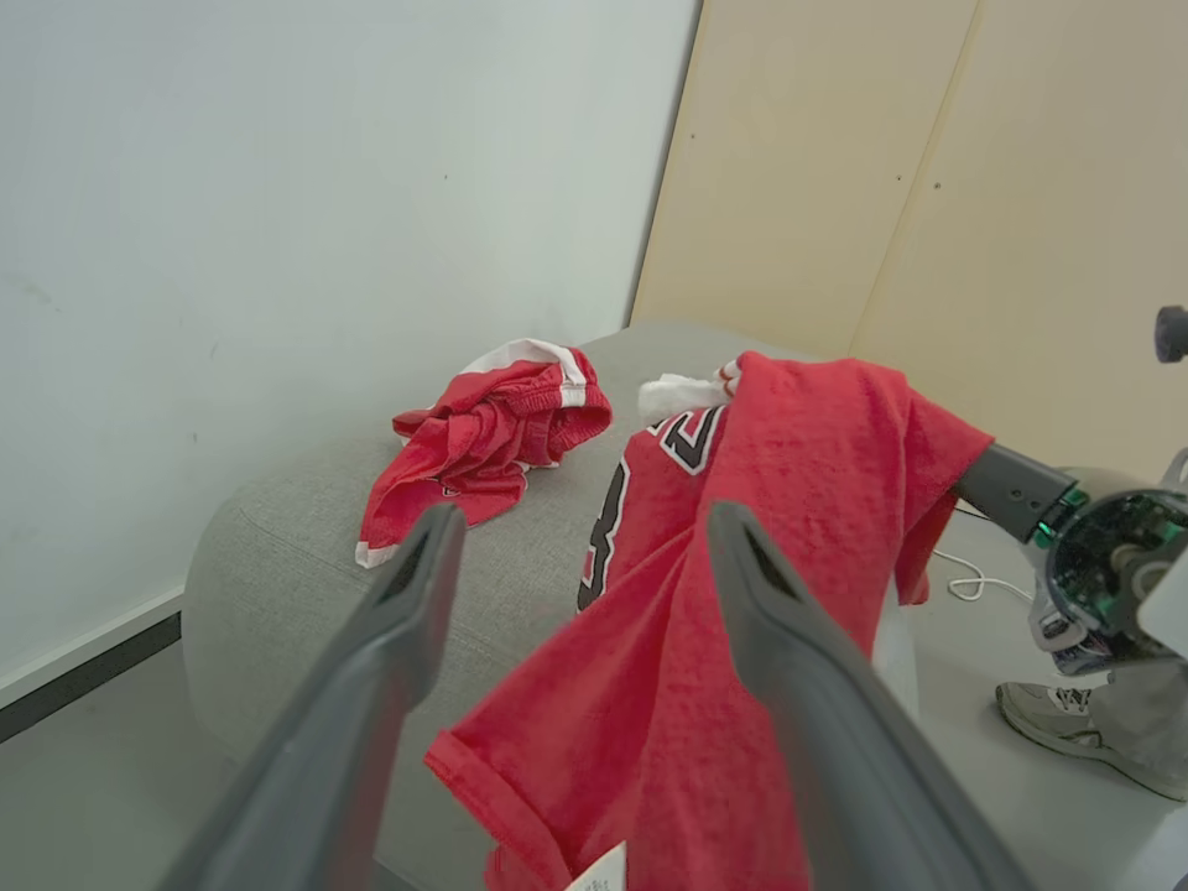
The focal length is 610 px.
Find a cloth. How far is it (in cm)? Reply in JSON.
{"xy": [517, 410], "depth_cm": 44.2}
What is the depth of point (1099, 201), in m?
1.07
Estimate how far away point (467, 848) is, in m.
0.38
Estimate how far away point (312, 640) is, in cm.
40.7
